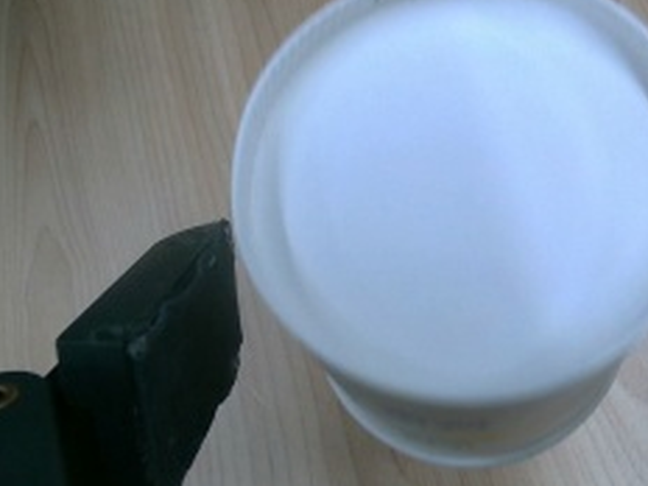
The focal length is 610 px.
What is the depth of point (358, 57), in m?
0.093
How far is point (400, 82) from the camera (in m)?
0.092
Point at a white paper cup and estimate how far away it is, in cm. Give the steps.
Pixel: (473, 149)
Opposite edges: (303, 25), (627, 349)
Span in the image = √((627 − 303)² + (349 − 25)²) = 458 px
Actual span ≈ 6.5 cm
Depth = focal length × actual span / span in the image = 610 × 6.5 / 458 = 8.7 cm
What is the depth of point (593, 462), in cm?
21.9
